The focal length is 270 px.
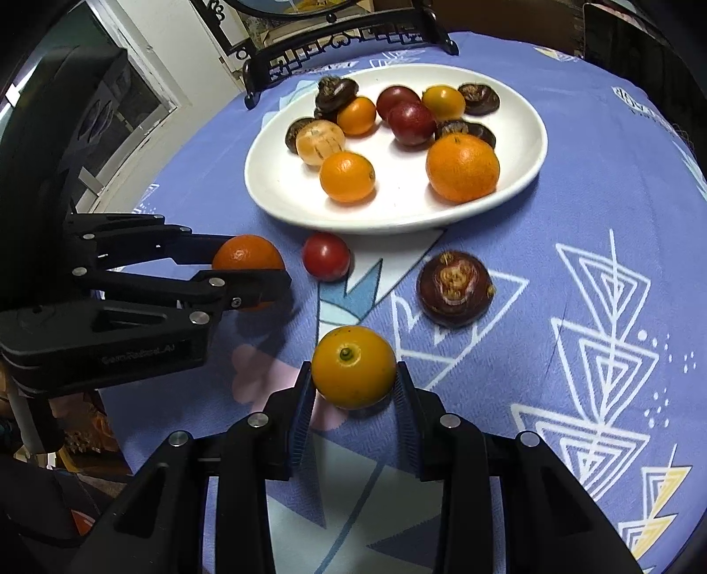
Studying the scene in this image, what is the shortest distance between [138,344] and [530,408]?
0.534ft

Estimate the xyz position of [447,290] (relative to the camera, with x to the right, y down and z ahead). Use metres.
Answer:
(0.045, -0.005, 0.127)

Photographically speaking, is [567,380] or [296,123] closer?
[567,380]

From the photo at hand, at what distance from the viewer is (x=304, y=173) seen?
21.5 centimetres

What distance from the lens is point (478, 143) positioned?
0.126 m

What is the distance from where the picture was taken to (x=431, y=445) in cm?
6.8

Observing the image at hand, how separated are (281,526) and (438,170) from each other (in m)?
0.223

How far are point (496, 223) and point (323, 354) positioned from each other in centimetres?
13.5

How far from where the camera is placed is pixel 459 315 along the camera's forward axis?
124mm

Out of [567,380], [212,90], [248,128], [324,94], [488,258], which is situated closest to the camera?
[567,380]

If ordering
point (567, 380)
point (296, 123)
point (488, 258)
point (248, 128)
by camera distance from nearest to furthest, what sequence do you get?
point (567, 380), point (488, 258), point (296, 123), point (248, 128)

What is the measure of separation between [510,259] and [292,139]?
20.7cm

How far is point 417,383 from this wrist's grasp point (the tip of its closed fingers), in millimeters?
31

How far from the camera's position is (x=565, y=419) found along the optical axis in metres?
0.098

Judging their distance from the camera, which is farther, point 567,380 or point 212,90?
point 212,90

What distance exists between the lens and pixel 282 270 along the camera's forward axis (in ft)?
0.461

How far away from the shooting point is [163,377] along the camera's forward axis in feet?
0.585

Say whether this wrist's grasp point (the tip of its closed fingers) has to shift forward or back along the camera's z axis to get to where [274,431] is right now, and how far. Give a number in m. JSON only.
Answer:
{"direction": "back", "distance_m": 0.056}

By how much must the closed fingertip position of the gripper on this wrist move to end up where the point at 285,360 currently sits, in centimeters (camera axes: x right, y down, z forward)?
(-4.3, -0.1, 2.8)

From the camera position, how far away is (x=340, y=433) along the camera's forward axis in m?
0.131

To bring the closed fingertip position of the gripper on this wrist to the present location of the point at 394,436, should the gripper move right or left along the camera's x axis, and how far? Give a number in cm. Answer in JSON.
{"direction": "right", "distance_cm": 1.9}

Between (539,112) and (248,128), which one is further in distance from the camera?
(248,128)

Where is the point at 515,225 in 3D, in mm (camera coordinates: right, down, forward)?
(104, -49, 149)

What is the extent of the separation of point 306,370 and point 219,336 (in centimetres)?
10.3

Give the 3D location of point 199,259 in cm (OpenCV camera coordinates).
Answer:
(-9.4, -2.4, 14.3)

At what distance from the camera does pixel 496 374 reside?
0.121 m

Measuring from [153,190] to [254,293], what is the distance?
16.21 inches
